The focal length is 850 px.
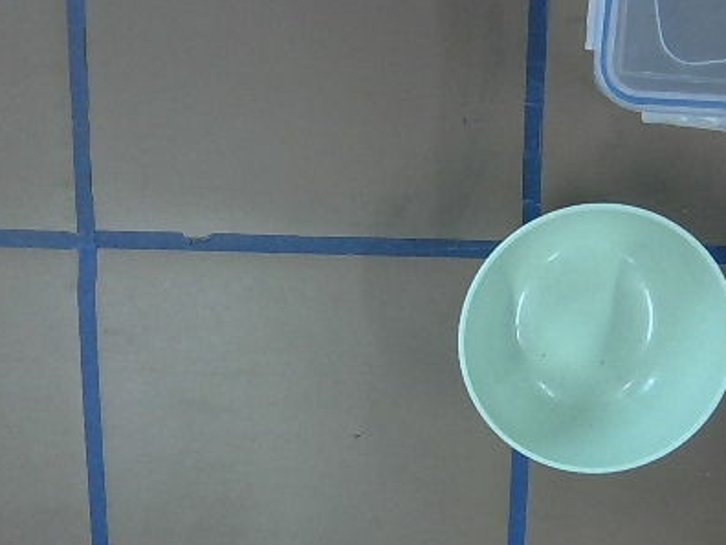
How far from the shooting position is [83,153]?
48.0 cm

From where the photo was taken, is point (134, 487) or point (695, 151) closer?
point (695, 151)

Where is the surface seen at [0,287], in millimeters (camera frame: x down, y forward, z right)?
(9, 498, -203)

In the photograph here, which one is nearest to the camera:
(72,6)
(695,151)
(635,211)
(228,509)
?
(635,211)

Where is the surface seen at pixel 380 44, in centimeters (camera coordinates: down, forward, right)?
(-11.9, 45.0, 1.0)

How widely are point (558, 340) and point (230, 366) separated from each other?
7.30 inches

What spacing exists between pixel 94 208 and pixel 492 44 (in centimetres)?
23.4

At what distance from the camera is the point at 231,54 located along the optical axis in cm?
46.1

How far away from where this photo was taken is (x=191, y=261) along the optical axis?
48.1cm

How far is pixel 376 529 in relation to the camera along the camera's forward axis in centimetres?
49.4

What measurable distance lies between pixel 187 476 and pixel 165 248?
134 mm

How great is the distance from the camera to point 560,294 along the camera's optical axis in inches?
17.89

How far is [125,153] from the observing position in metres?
0.477

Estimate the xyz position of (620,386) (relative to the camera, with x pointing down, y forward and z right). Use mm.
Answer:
(62, 454, 141)

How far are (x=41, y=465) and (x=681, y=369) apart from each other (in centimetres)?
36.9

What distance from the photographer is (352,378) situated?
48.1cm

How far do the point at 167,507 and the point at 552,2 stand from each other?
35.7 centimetres

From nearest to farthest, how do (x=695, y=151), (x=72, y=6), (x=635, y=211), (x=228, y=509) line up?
(x=635, y=211)
(x=695, y=151)
(x=72, y=6)
(x=228, y=509)

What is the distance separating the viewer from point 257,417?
1.612ft

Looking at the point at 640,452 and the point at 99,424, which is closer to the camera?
the point at 640,452

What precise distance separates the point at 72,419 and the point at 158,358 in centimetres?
6.4

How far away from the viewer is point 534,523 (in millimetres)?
481
